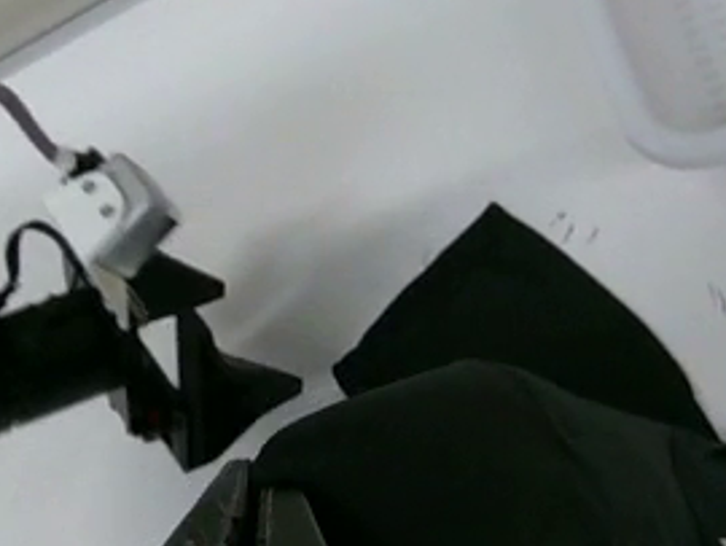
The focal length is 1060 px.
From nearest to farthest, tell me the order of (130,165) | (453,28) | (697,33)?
(130,165), (697,33), (453,28)

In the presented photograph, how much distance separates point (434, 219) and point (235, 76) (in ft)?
0.61

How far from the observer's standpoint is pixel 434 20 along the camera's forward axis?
0.69 m

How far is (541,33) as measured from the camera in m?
0.66

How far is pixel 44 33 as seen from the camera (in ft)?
2.67

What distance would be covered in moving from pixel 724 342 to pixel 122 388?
1.035 ft

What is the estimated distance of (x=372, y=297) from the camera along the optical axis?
0.65m

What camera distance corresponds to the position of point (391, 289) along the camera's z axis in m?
0.64

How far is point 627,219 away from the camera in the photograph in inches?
23.75

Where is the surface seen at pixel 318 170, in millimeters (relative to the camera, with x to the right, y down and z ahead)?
(-30, -65, 687)

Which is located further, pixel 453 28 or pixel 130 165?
pixel 453 28

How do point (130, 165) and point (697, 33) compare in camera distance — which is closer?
point (130, 165)

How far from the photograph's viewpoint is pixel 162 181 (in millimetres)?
732

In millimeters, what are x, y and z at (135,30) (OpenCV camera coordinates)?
(-168, -177, 780)

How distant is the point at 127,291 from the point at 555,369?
242 millimetres

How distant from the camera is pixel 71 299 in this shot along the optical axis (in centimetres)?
52.1

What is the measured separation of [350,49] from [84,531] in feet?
1.19

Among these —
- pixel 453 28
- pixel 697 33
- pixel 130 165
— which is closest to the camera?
pixel 130 165

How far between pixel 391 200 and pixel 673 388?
0.20 m

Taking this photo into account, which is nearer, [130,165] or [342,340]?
[130,165]

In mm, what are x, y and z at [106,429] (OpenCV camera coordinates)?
(-172, 104, 691)

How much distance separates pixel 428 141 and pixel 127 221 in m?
0.25

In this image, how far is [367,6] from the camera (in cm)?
70.9
